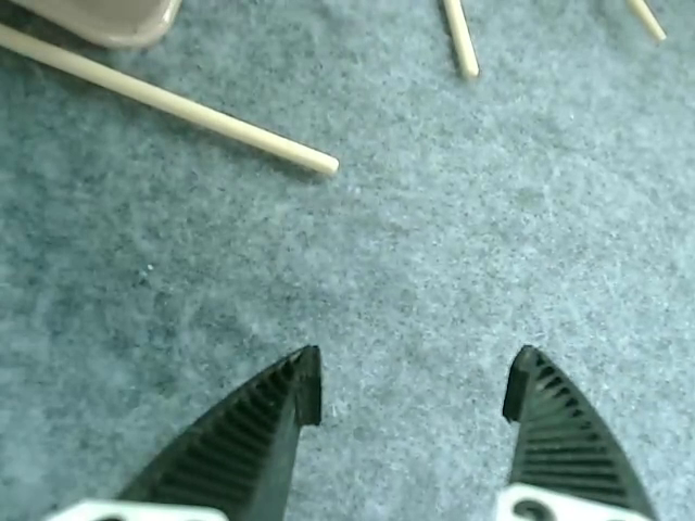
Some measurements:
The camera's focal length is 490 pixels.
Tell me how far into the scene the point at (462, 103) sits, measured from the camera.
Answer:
Roughly 206 millimeters.
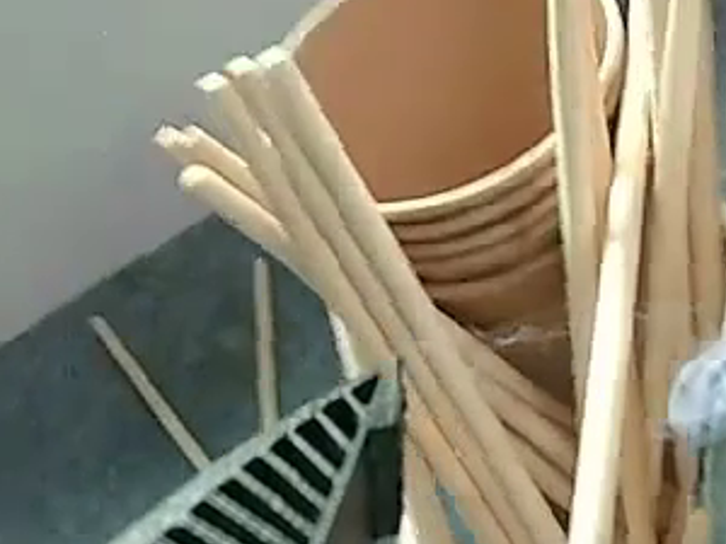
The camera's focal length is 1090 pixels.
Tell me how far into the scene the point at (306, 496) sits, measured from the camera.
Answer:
Roughly 112 millimeters.
